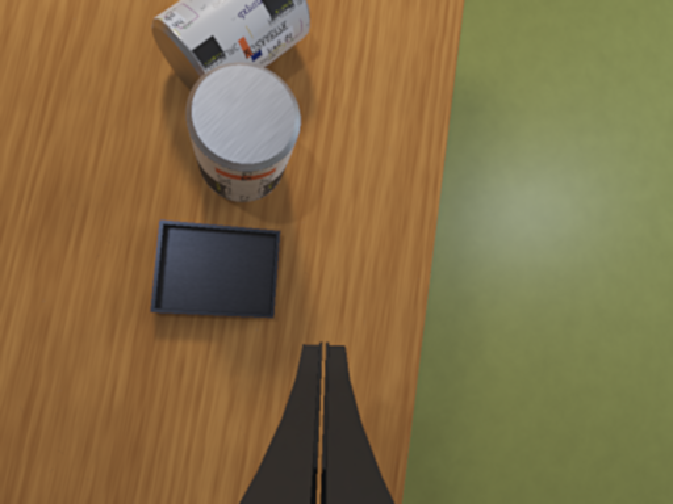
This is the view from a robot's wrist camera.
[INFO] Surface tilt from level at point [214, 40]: 22 deg
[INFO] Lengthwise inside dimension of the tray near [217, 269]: 9.2 cm
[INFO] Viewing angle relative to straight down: 14 deg
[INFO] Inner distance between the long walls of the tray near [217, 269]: 6.9 cm
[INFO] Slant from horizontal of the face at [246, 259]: 0 deg
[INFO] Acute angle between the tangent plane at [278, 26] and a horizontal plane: 51 deg
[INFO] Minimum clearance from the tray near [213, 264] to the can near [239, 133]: 2.4 cm
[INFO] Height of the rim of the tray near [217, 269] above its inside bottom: 1.3 cm
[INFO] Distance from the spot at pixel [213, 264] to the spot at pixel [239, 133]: 13.4 cm
